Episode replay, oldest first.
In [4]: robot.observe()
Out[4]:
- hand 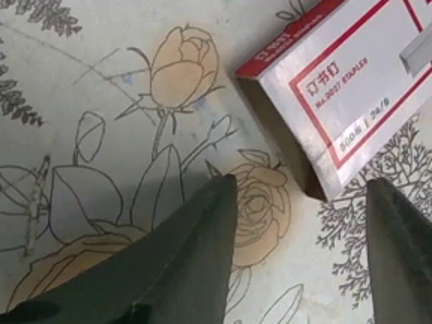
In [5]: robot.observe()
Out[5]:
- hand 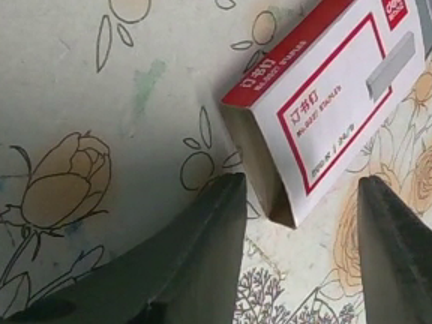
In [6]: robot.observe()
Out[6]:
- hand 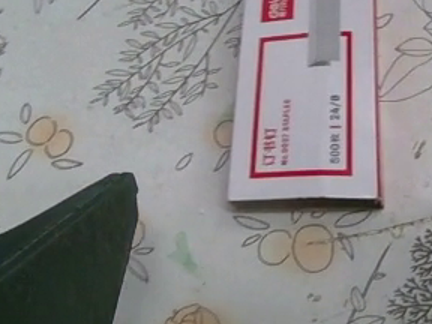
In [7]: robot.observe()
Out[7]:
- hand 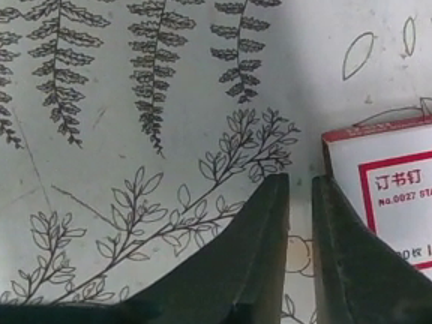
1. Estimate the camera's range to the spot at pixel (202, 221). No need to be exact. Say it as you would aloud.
Fifteen centimetres
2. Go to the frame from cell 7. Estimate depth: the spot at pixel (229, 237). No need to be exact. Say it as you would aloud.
Ten centimetres
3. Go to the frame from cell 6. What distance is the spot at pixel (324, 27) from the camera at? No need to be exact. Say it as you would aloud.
Eighteen centimetres
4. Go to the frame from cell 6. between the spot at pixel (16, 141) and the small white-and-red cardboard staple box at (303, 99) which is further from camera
The spot at pixel (16, 141)
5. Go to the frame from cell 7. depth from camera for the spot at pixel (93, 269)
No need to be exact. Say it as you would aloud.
Fifteen centimetres
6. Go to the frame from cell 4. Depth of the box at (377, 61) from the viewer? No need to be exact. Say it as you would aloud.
Fifteen centimetres
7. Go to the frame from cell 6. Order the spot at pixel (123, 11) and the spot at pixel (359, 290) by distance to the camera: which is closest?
The spot at pixel (359, 290)
